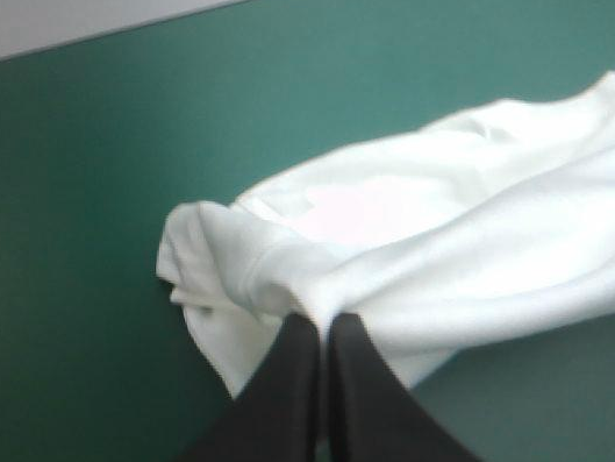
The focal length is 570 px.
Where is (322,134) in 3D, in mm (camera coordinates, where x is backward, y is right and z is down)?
(-396, 11, -67)

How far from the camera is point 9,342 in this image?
348 millimetres

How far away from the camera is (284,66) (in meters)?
0.416

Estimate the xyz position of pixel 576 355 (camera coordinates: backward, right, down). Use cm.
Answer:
(-34.6, 16.0, 7.4)

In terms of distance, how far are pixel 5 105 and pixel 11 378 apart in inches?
7.37

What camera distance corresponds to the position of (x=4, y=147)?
393mm

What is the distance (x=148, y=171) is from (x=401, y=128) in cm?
17.5

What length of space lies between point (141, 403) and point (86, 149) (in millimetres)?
172

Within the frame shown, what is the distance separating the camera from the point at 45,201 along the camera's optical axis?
0.379 metres

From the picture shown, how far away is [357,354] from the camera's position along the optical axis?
9.7 centimetres

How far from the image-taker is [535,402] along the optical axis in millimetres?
337

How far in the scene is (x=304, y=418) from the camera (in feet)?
0.267

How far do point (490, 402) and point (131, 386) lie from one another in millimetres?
206

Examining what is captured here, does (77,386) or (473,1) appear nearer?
(77,386)

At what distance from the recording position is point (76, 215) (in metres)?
0.376

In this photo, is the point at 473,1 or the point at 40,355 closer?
the point at 40,355
